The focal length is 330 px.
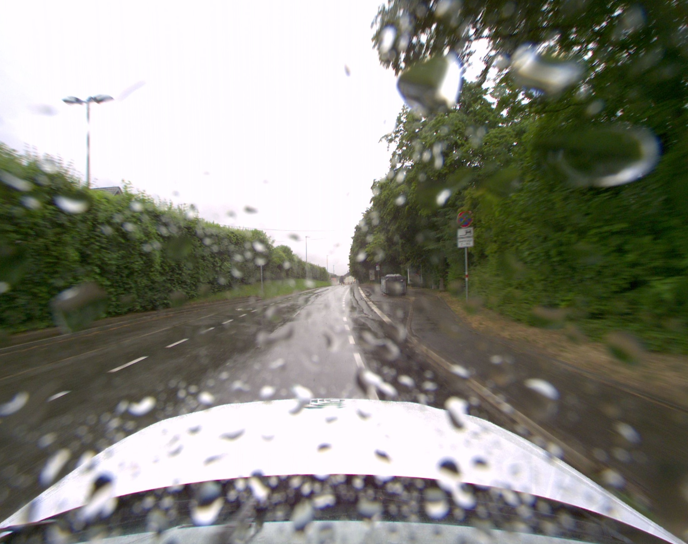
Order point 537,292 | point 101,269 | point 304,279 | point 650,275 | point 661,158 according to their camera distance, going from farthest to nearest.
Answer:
point 304,279
point 101,269
point 537,292
point 650,275
point 661,158

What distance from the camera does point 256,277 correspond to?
94.7ft

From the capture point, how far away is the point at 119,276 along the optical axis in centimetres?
1160

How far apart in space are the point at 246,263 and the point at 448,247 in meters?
16.1

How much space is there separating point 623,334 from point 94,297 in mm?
13514

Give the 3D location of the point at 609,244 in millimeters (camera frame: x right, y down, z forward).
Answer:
(4699, -482, 6393)

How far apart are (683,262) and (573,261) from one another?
5.11ft

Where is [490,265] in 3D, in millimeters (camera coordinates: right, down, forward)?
(4567, -188, 10962)

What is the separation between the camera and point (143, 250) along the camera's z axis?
1283 centimetres

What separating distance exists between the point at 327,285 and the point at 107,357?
6190 cm

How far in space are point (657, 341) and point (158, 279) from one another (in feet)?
49.0

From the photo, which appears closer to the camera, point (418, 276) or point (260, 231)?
point (260, 231)

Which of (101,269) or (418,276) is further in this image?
(418,276)

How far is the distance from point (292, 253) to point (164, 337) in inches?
1171

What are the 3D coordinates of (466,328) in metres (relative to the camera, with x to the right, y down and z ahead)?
(3.06, 1.42, 8.73)

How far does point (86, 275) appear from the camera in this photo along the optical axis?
32.2ft

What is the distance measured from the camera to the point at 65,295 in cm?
934

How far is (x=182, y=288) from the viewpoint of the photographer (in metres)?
16.1

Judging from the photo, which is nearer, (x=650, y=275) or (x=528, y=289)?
(x=650, y=275)

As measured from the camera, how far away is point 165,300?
47.1 ft

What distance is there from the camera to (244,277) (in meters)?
25.5

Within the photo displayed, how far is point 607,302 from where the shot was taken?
603 centimetres

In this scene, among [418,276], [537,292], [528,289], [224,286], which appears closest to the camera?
[537,292]
